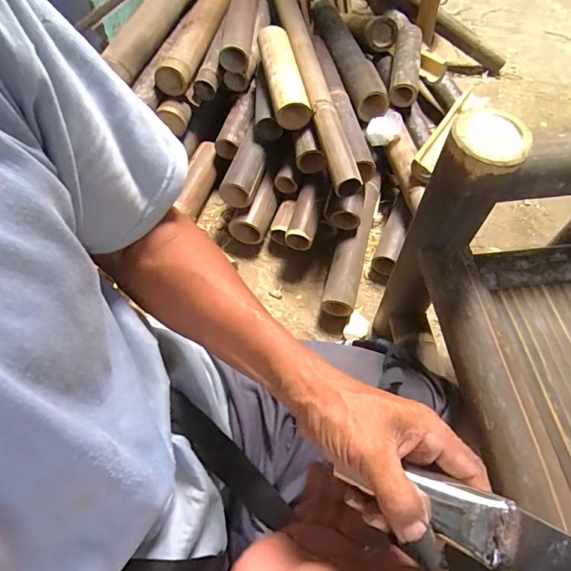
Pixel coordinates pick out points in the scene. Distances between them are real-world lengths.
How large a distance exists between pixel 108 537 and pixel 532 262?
1.599ft

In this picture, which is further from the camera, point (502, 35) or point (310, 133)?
point (502, 35)

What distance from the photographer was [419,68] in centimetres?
95.3

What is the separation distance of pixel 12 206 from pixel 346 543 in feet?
1.082

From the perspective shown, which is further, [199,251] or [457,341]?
[457,341]

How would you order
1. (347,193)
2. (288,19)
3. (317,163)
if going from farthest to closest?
1. (288,19)
2. (317,163)
3. (347,193)

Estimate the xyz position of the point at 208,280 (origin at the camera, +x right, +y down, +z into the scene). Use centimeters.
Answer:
(-6.2, -0.6, 35.3)

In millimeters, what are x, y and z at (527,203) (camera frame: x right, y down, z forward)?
(583, -198, 943)

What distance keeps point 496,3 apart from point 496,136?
4.761 feet

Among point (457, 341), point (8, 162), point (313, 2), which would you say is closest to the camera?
point (8, 162)

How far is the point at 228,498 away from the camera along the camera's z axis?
0.438 meters

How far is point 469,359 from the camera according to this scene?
432mm

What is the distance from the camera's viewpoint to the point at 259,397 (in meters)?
0.464

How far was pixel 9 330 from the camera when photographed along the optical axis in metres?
0.197

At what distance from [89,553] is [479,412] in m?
0.350

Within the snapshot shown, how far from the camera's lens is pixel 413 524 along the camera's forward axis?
0.854 ft

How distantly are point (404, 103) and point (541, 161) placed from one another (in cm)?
58.9

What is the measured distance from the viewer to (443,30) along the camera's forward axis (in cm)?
121.5

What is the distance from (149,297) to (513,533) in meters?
0.312

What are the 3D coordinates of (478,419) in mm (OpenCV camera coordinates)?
(199, 136, 422)

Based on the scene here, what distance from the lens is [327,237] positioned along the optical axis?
870mm

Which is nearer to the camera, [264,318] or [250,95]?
[264,318]

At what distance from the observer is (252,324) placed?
1.088ft
